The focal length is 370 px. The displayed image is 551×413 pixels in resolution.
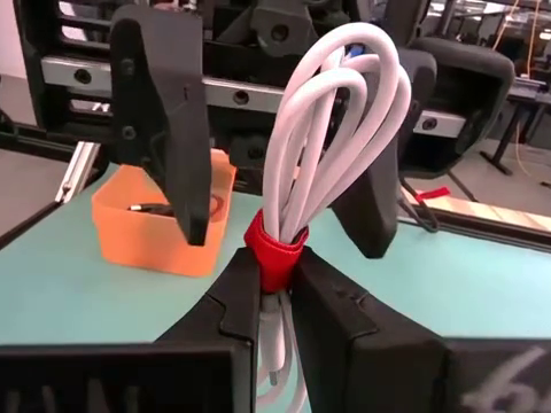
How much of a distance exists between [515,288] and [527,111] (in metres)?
3.89

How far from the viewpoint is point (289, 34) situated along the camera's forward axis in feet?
0.48

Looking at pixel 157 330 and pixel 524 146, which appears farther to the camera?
pixel 524 146

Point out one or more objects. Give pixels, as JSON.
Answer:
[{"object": "white coiled cable", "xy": [323, 149]}]

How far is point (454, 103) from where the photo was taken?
17.3 centimetres

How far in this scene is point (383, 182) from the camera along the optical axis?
0.13 meters

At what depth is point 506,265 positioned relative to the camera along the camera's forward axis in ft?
1.59

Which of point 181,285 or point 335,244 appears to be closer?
point 181,285

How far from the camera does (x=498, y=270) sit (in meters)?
0.47

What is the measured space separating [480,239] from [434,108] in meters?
0.42

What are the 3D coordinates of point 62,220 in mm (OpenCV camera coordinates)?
(-237, 16, 397)

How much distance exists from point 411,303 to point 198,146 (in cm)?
33.4

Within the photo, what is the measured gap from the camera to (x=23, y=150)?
529mm

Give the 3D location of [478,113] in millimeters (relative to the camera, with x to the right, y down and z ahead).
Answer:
(89, -41, 170)

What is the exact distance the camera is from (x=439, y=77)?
169 mm

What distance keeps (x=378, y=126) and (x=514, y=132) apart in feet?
14.30

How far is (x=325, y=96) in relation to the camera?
8.8 centimetres

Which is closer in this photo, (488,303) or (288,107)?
(288,107)
